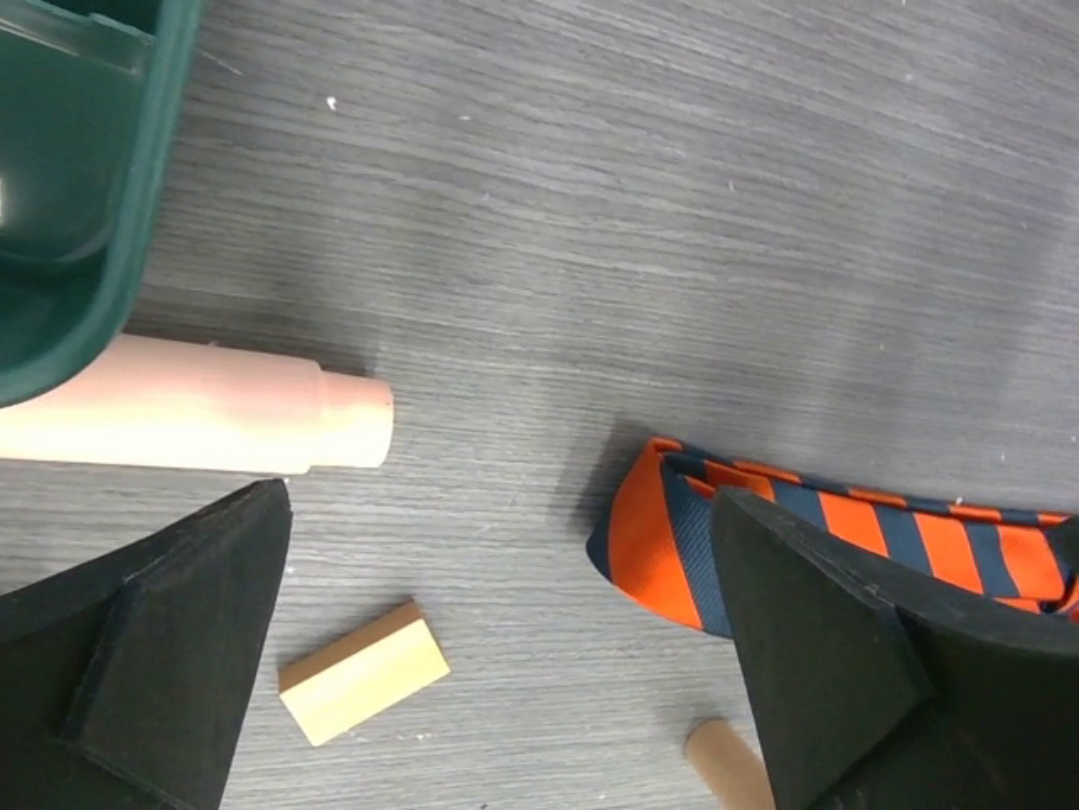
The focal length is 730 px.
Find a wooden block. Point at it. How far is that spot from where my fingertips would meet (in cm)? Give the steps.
Where the fingertips would meet: at (493, 496), depth ≈ 14.9 cm
Wooden block: at (353, 679), depth ≈ 23.2 cm
Forward = object depth − fingertip depth = 23.2 − 14.9 = 8.3 cm
Right of the fingertips ≈ -4.7 cm
Down from the fingertips ≈ 6.9 cm
Distance = √(forward² + right² + down²) = √(8.3² + (-4.7)² + 6.9²) = 11.8 cm
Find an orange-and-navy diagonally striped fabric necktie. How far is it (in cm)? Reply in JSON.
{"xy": [968, 544], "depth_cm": 31.8}
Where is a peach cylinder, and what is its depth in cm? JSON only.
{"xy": [189, 405], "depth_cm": 17.6}
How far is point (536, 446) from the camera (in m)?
0.244
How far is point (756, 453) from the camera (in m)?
0.276
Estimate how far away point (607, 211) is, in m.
0.228
